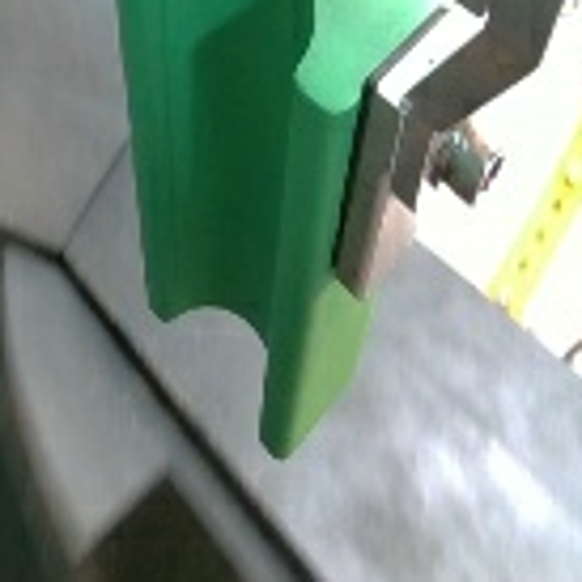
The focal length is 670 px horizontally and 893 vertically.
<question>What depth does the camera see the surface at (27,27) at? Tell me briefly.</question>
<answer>I'd estimate 16.0 in.</answer>
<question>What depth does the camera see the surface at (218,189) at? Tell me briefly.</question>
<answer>I'd estimate 6.9 in.</answer>
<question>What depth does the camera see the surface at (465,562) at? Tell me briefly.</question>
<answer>I'd estimate 13.0 in.</answer>
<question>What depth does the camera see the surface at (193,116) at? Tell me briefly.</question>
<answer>I'd estimate 6.3 in.</answer>
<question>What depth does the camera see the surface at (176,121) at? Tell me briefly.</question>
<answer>I'd estimate 6.2 in.</answer>
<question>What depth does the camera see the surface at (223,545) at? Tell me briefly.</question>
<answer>I'd estimate 8.0 in.</answer>
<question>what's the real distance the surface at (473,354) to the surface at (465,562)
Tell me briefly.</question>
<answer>Roughly 4.2 in.</answer>
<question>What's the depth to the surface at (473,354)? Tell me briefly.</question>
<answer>It's roughly 16.1 in from the lens.</answer>
